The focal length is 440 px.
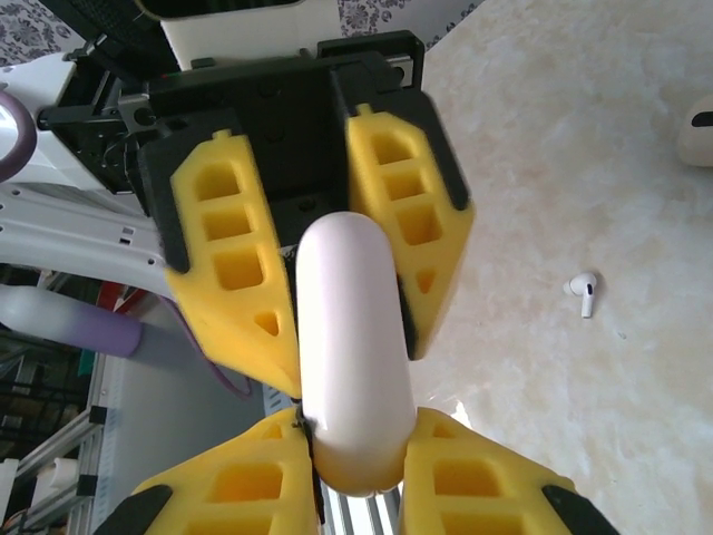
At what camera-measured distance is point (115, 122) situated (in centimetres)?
20.6

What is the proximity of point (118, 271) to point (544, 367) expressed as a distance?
344mm

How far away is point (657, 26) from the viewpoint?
0.373 metres

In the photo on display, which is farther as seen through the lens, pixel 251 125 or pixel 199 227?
pixel 251 125

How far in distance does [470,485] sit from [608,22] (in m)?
0.481

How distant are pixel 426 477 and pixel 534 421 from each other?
0.283 m

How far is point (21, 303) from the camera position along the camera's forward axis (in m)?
0.640

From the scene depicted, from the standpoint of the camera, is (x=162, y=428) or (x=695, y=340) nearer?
(x=695, y=340)

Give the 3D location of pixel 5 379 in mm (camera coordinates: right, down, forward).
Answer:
(-2295, 700, 2827)

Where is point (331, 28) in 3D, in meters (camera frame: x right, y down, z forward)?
(-0.008, -0.077, 0.138)

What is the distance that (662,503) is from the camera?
251mm

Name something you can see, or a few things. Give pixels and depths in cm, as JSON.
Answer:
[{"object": "case", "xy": [348, 324], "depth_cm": 8.1}]

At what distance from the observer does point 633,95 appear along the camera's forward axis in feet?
1.188

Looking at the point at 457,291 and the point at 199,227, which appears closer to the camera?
the point at 199,227

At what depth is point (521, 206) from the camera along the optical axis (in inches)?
15.30

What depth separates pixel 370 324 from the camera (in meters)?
0.081

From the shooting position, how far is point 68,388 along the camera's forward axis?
2868 millimetres

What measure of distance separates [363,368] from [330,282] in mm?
18
